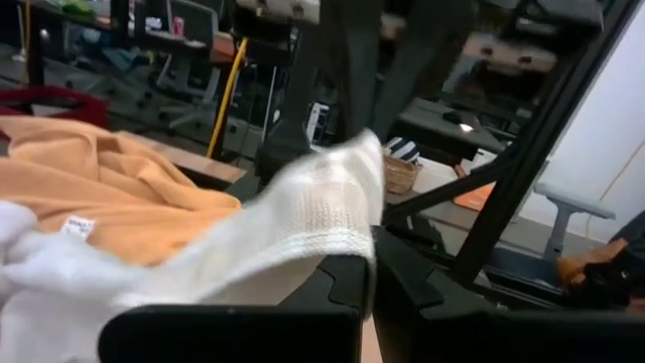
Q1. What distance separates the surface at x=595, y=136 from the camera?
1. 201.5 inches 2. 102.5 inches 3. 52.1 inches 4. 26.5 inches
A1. 2

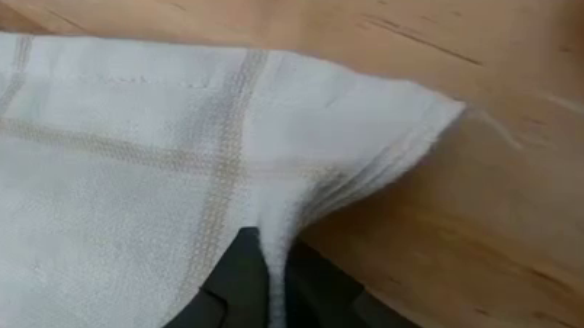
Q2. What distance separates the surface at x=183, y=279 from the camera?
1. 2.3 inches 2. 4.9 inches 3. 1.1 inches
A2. 2

